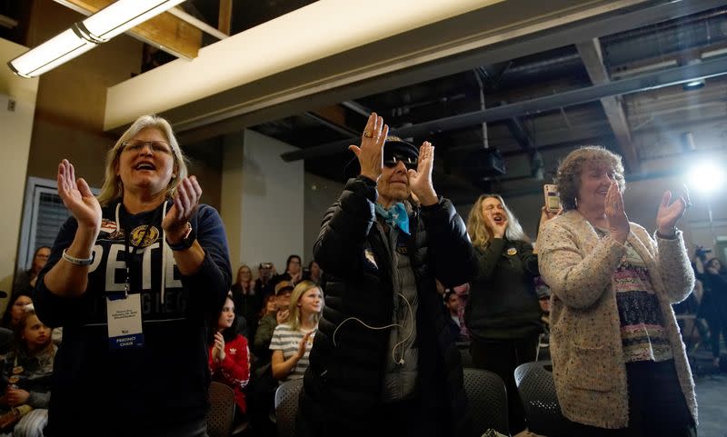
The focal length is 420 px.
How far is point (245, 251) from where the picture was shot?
6.00 meters

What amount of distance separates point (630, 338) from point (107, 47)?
19.1 ft

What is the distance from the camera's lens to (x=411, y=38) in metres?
3.04

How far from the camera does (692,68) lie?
4078mm

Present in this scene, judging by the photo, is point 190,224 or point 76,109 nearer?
point 190,224

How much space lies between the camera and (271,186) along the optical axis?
6602 millimetres

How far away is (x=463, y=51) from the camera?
299 cm

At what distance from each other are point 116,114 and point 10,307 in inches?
93.0

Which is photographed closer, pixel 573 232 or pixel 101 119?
pixel 573 232

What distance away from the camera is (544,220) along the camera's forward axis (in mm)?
1902

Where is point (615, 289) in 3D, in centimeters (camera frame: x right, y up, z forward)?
(73, -20, 121)

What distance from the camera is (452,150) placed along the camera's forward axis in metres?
7.63

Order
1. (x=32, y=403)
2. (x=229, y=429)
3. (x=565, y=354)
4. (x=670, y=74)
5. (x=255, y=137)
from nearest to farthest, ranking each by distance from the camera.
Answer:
(x=565, y=354) < (x=229, y=429) < (x=32, y=403) < (x=670, y=74) < (x=255, y=137)

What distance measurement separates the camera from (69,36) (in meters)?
2.96

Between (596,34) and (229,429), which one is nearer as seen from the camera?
(229,429)

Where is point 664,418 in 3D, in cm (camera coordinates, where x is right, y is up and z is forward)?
(81, -53, 112)

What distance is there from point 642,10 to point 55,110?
534 centimetres

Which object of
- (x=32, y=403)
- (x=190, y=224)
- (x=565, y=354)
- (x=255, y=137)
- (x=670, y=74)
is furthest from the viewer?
(x=255, y=137)

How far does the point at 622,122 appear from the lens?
19.4 ft

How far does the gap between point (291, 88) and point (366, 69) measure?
774 millimetres

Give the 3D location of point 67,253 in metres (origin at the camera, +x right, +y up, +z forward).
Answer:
(-0.67, -0.08, 0.95)

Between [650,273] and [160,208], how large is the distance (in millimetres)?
1434

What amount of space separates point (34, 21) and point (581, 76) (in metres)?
6.28
